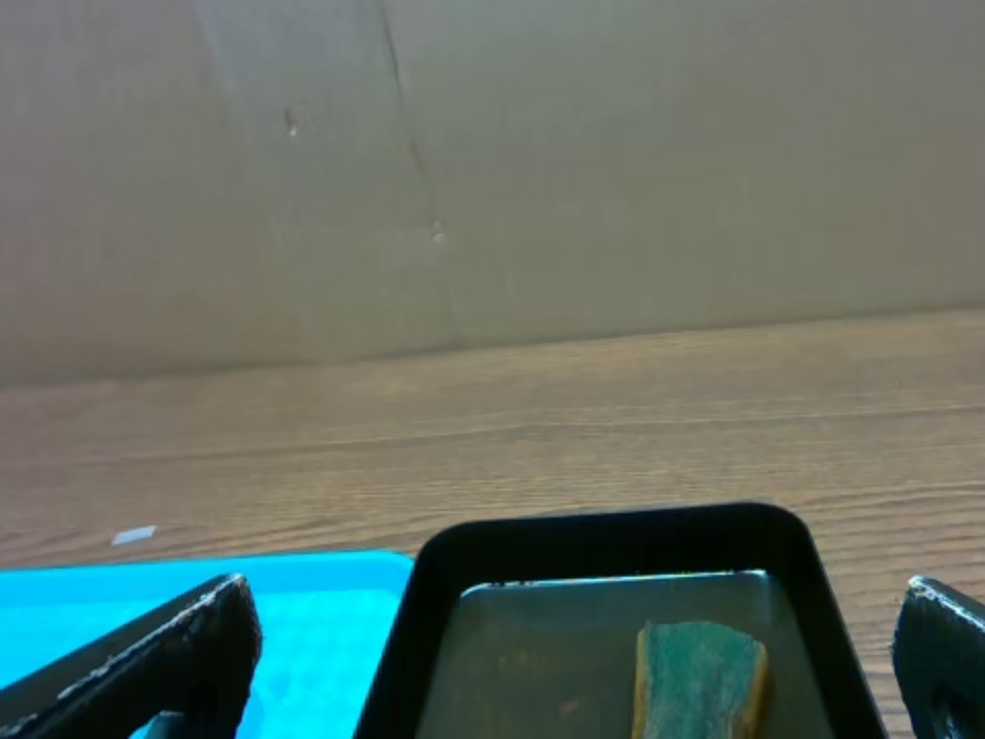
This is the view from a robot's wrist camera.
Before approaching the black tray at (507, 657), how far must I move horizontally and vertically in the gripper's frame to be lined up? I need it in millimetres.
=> Move the gripper 31 millimetres to the left and 181 millimetres down.
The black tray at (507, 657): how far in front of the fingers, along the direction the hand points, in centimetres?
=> Still 15.4 centimetres.
